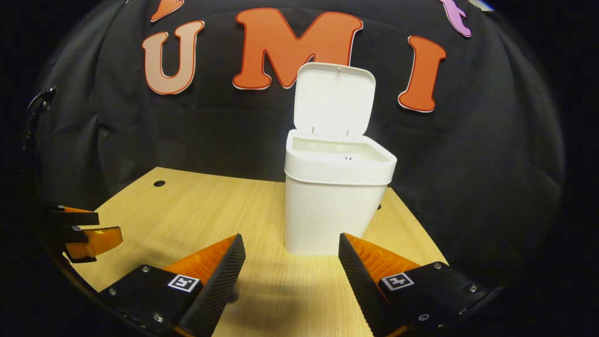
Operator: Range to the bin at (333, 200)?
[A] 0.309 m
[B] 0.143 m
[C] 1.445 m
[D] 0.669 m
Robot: [A]
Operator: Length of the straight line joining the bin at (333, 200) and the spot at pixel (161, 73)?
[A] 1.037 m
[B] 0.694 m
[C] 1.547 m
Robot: [B]
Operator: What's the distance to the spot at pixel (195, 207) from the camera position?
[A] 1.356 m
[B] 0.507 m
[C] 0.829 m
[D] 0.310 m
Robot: [B]
